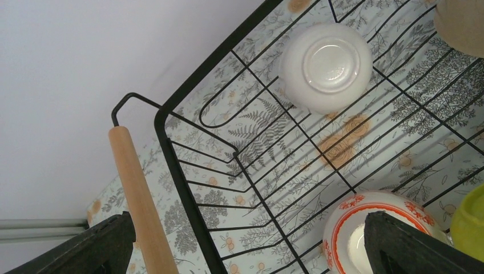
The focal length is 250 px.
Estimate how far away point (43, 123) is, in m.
0.351
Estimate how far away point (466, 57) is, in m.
0.279
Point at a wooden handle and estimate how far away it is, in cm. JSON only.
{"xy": [152, 240], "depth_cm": 17.6}
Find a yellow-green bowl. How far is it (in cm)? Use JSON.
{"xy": [468, 218], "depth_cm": 17.9}
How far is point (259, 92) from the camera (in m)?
0.391
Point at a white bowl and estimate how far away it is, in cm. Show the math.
Position in the image: (325, 65)
Opposite edges: (301, 33), (350, 103)
Size in the image = √((350 - 301)² + (103 - 33)²) = 85 px
True size ≈ 9.6 cm
Distance = focal length × true size / size in the image = 250 × 9.6 / 85 = 28.2 cm
